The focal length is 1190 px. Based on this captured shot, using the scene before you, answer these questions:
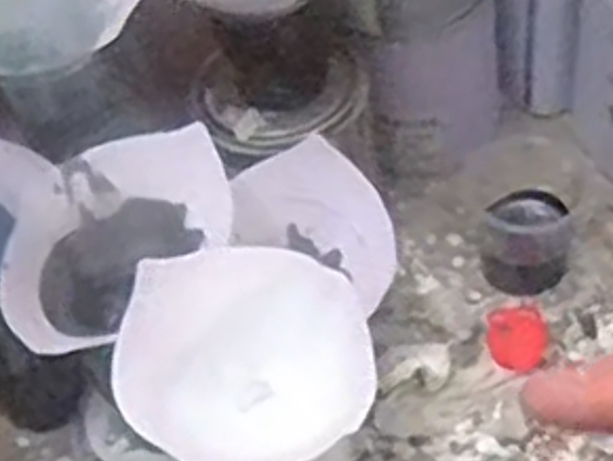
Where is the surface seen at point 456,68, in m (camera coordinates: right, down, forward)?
(0.097, -0.105, 0.775)

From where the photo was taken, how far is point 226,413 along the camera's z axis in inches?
20.67

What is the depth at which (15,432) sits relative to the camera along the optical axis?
2.389 ft

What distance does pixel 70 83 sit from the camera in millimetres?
637

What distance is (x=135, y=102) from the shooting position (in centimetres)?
69.6

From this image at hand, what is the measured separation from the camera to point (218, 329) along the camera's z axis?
1.773ft

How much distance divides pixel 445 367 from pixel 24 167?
0.882ft

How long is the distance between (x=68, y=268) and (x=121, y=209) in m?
0.04

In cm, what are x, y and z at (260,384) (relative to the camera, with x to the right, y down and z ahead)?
(-2.1, 6.9, 53.1)

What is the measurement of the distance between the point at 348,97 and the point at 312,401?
221 millimetres

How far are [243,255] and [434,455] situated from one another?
0.20m

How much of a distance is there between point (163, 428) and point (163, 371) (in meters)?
0.03

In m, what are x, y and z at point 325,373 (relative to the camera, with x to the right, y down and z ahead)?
(0.009, 0.065, 0.536)

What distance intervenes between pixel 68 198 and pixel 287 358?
0.15 m

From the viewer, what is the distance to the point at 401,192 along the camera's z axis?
0.80 metres

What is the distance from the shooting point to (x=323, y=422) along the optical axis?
1.724 feet

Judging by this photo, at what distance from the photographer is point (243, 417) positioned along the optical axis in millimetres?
526

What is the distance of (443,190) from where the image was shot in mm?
803
